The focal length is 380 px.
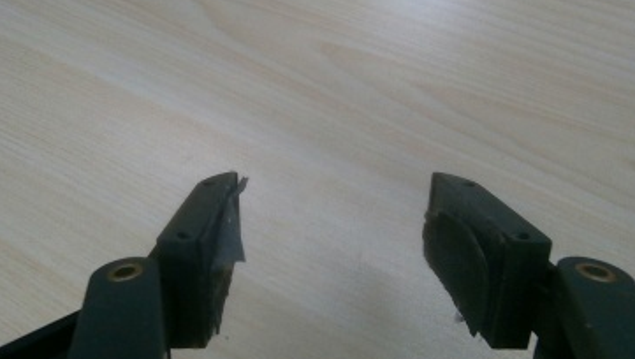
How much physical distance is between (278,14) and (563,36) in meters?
0.143

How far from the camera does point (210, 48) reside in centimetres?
18.8

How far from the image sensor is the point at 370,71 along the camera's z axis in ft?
0.602

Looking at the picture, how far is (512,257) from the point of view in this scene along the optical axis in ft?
0.230

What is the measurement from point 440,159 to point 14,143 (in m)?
0.190

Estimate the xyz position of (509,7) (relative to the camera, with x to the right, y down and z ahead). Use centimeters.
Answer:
(9.9, -8.9, 20.1)

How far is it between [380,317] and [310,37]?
0.441 feet

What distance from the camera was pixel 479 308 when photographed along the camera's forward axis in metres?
0.078

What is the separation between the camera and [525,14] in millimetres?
199

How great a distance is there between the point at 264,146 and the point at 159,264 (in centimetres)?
10.4

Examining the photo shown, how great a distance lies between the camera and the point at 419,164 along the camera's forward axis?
0.541ft

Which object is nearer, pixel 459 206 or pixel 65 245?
pixel 459 206

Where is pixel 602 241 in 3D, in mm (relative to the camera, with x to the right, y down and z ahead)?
(110, 24, 153)

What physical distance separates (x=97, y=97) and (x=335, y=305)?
14.4 centimetres

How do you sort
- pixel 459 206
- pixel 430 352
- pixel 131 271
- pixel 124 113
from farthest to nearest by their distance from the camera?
pixel 124 113
pixel 430 352
pixel 459 206
pixel 131 271

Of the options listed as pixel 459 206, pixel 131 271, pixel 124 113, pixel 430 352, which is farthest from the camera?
pixel 124 113

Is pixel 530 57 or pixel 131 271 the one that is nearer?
pixel 131 271

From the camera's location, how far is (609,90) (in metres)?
0.180

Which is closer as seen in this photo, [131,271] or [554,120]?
[131,271]

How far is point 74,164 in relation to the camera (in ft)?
0.531

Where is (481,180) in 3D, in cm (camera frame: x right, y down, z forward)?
(6.8, 0.0, 16.3)

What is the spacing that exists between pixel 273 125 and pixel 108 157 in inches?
2.92

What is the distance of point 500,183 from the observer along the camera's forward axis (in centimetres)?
16.2
